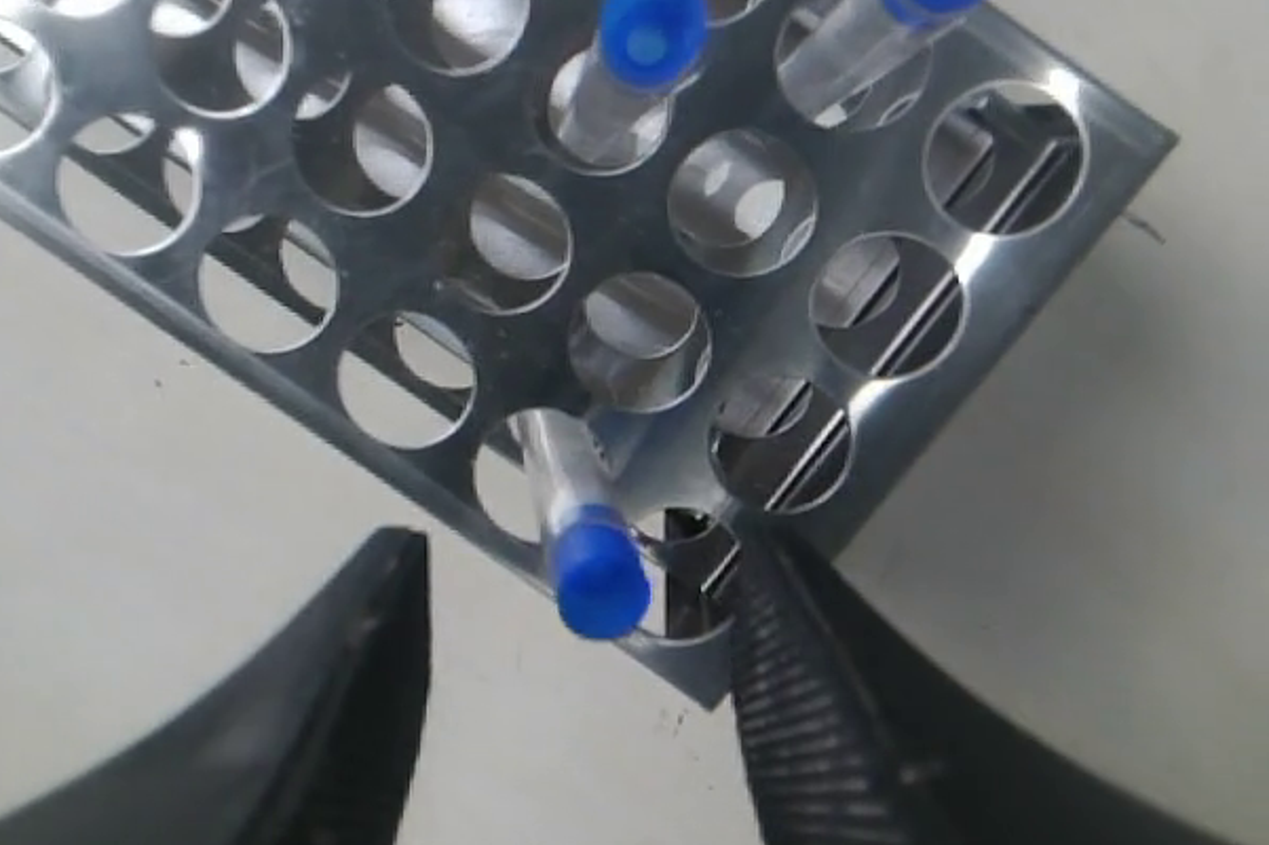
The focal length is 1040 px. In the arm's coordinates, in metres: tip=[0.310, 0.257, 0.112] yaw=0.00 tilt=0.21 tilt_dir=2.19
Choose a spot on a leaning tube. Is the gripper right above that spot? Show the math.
Leaning tube: at (577, 497)
Spot straight below the gripper: (589, 585)
Error right in the picture ~ -0.003 m
Error up in the picture ~ 0.006 m
Picture right, in the arm's axes = (cos(yaw), sin(yaw)) = (cos(0.00), sin(0.00)) = (1.000, 0.000)
Picture up, in the arm's axes = (-sin(yaw), cos(yaw)) = (0.000, 1.000)
Move = error right * picture right + error up * picture up = -0.003 * (1.000, 0.000) + 0.006 * (0.000, 1.000) = (-0.003, 0.006) m
New position = tip + move = (0.310, 0.257) + (-0.003, 0.006) = (0.307, 0.263) m
Distance to move = sqrt((-0.003)**2 + 0.006**2) = 0.007 m
Lined up (within 0.02 m)? 0.007 < 0.02, so yes
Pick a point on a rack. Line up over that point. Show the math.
Rack: at (174, 265)
Spot straight below the gripper: (589, 585)
Error right in the picture ~ -0.068 m
Error up in the picture ~ 0.031 m
Picture right, in the arm's axes = (cos(yaw), sin(yaw)) = (cos(0.00), sin(0.00)) = (1.000, 0.000)
Picture up, in the arm's axes = (-sin(yaw), cos(yaw)) = (0.000, 1.000)
Move = error right * picture right + error up * picture up = -0.068 * (1.000, 0.000) + 0.031 * (0.000, 1.000) = (-0.068, 0.031) m
New position = tip + move = (0.310, 0.257) + (-0.068, 0.031) = (0.242, 0.288) m
Distance to move = sqrt((-0.068)**2 + 0.031**2) = 0.075 m
Lined up before moving (within 0.02 m)? 0.075 >= 0.02, so no
